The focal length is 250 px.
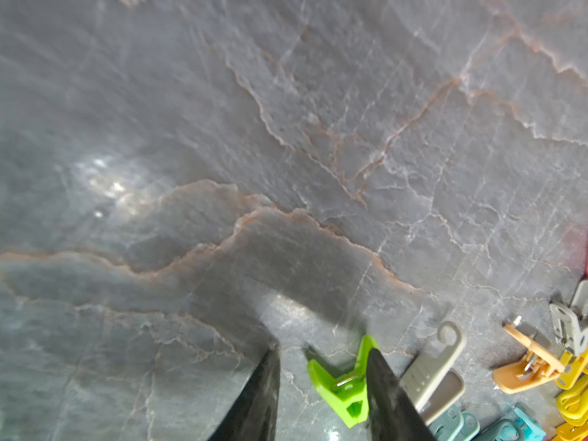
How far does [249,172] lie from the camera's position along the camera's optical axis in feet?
0.21

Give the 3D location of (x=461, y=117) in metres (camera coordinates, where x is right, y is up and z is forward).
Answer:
(0.054, 0.031, 0.075)

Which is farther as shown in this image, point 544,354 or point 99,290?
point 544,354

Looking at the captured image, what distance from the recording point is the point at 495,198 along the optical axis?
0.09 metres

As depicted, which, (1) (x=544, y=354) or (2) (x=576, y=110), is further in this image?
(1) (x=544, y=354)

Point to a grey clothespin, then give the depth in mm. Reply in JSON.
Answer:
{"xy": [431, 369], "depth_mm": 111}

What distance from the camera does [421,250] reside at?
91 mm

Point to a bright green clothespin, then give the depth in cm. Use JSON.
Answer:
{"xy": [344, 388], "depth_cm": 9.6}

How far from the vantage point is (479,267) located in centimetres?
10.4

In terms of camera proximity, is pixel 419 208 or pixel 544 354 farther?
pixel 544 354

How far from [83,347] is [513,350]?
0.21 metres

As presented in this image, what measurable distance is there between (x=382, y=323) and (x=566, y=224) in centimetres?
10.7

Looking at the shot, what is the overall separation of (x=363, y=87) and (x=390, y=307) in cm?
7.8

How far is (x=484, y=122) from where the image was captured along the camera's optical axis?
77 mm

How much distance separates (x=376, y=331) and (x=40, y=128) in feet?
0.38

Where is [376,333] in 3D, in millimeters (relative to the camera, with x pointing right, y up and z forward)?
(35, -45, 102)

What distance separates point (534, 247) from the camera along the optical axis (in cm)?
11.0

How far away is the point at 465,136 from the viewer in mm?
78

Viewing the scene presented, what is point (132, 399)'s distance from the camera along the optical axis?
8.2 centimetres
